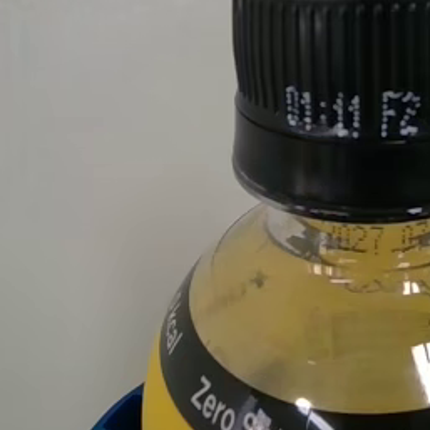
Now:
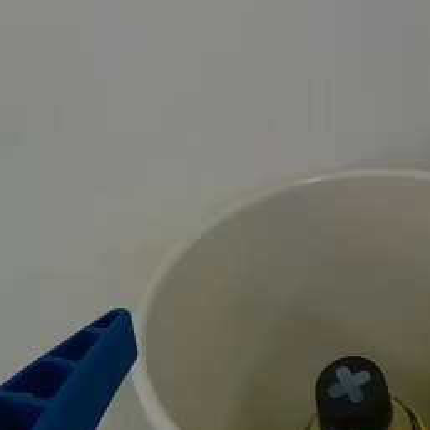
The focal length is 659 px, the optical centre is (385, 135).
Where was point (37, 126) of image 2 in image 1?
out of view
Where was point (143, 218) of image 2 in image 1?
out of view
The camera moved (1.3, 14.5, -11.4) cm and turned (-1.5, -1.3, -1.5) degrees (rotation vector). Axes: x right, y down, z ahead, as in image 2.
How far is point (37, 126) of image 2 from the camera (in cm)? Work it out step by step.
Same point in image 1: out of view, so can't triangulate
Estimated depth ≈ 30.7 cm
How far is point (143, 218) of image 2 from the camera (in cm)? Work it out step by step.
Same point in image 1: out of view, so can't triangulate
Estimated depth ≈ 34.8 cm
